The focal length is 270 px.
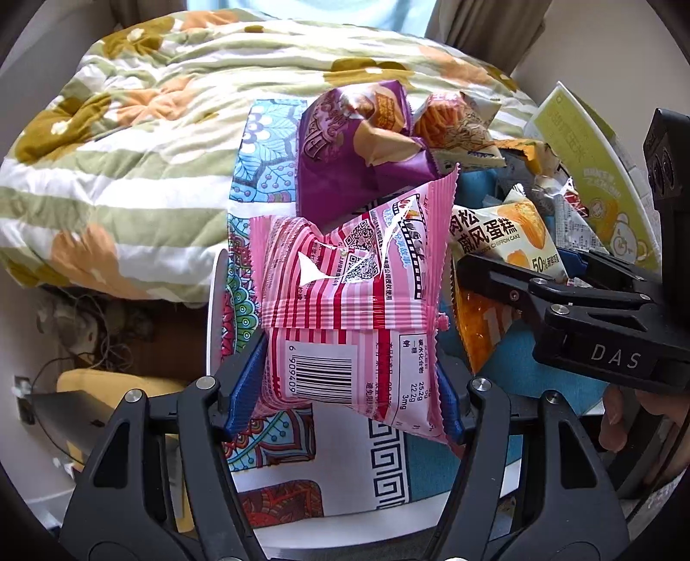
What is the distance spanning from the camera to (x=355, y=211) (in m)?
0.180

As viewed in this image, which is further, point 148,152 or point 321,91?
point 321,91

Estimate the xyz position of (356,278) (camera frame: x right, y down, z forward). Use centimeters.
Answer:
(0.4, 0.5, 8.8)

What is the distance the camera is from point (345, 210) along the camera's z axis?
179 millimetres

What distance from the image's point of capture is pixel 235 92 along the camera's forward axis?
0.489m

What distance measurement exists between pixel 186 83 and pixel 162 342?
0.804 m

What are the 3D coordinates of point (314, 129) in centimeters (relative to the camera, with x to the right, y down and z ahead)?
(-2.1, -9.2, 16.5)

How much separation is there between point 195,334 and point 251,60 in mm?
844

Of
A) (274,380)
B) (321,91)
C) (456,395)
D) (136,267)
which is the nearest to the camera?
(456,395)

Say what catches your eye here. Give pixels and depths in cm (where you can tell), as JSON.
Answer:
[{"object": "yellow-green box", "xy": [582, 173]}, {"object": "floral quilt", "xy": [130, 151], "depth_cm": 38.1}, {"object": "patterned cloth", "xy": [276, 436], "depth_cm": 13.7}, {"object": "pink striped packet", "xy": [354, 311], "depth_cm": 8.3}]

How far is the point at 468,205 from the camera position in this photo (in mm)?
231

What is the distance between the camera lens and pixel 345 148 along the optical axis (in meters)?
0.155

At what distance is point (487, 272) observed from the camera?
0.105 meters

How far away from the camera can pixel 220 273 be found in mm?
143

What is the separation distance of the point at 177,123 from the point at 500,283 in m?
0.656

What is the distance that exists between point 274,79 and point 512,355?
2.332 ft

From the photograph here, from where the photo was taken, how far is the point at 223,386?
6.9cm

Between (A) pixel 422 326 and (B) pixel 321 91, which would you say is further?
(B) pixel 321 91
